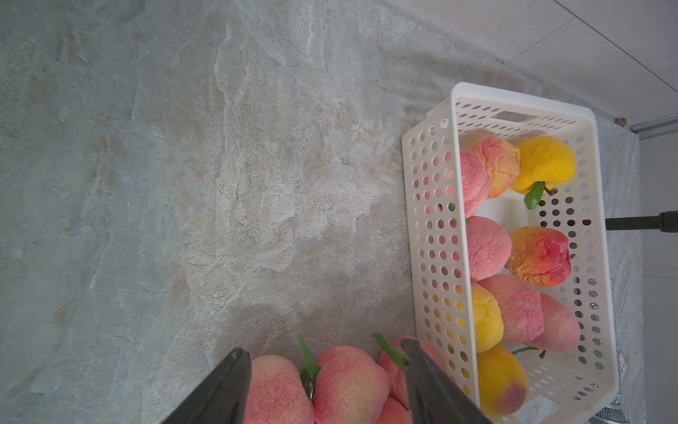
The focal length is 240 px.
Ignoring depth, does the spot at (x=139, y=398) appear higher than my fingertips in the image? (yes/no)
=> No
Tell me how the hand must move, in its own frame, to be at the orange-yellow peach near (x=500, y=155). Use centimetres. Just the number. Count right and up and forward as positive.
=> (19.1, 2.8, 20.7)
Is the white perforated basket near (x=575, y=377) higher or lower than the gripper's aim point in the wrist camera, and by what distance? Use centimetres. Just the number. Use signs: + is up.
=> -22.9
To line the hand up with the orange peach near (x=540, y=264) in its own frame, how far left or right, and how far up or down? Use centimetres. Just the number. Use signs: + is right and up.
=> (25.8, -8.9)
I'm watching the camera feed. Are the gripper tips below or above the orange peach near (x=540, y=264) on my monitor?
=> Below
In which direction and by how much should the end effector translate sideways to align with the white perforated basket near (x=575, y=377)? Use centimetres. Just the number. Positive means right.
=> 32.7
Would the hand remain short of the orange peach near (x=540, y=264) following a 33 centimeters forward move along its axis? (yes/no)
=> No
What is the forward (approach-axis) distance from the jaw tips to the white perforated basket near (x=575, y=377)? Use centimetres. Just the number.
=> 13.0
